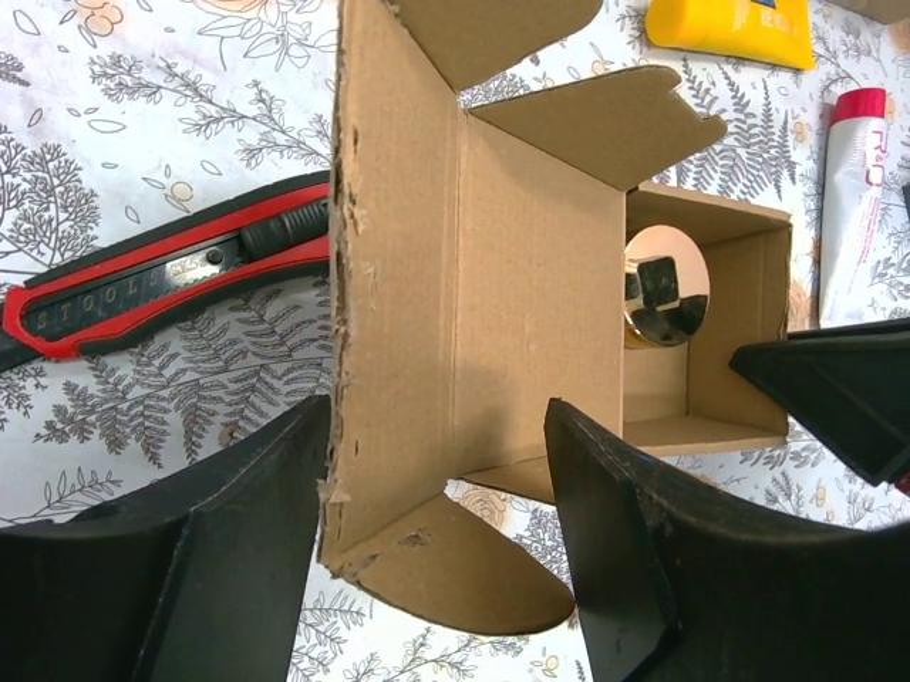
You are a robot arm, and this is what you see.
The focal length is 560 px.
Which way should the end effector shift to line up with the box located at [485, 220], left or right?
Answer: right
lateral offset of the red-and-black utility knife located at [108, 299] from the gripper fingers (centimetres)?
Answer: 11.1 to the left
